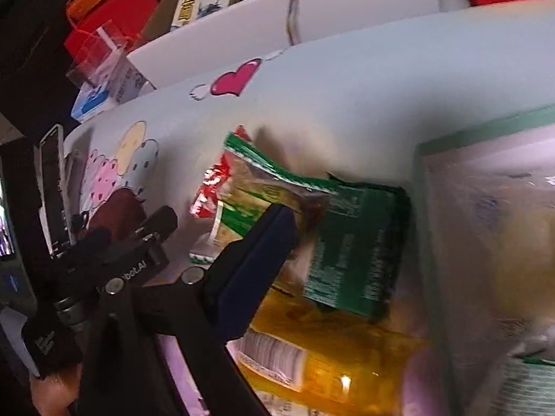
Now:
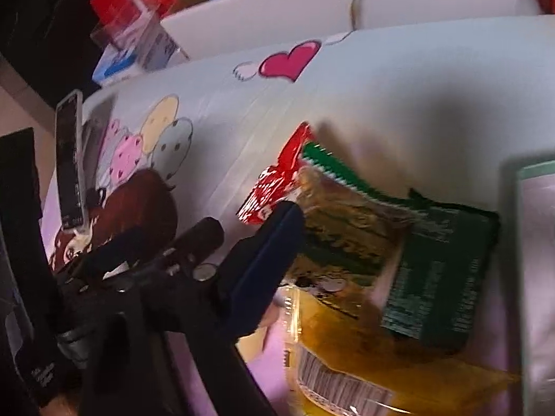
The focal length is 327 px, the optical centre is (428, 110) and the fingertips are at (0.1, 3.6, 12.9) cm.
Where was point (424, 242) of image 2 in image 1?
[336, 218]
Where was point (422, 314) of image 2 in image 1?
[337, 283]
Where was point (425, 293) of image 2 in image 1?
[339, 264]
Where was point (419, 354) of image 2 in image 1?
[341, 321]
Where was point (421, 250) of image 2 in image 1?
[334, 225]
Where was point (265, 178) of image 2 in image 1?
[210, 176]
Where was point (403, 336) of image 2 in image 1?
[324, 305]
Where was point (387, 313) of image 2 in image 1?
[308, 284]
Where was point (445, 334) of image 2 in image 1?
[358, 301]
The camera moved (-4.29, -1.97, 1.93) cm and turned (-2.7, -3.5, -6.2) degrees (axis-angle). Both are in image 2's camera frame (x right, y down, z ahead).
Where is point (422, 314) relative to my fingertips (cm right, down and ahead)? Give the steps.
Match in image 1: (337, 283)
Lens distortion: too large to triangulate
Estimated depth ≈ 13.2 cm
Right of the camera ≈ -0.3 cm
Down from the camera ≈ 9.6 cm
Offset = (right, down, depth) - fingertips = (-0.3, 9.6, 13.2) - (0.1, 3.6, 12.9) = (-0.4, 6.0, 0.3) cm
Would closing now pinch that exact spot? no
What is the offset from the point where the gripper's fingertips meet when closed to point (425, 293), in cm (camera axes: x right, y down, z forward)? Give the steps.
Match in image 1: (339, 264)
Lens distortion: too large to triangulate
Estimated depth ≈ 13.8 cm
Right of the camera ≈ -0.1 cm
Down from the camera ≈ 8.7 cm
Offset = (right, down, depth) - fingertips = (-0.1, 8.7, 13.8) - (0.1, 3.6, 12.9) = (-0.2, 5.1, 0.9) cm
Would closing now pinch that exact spot? no
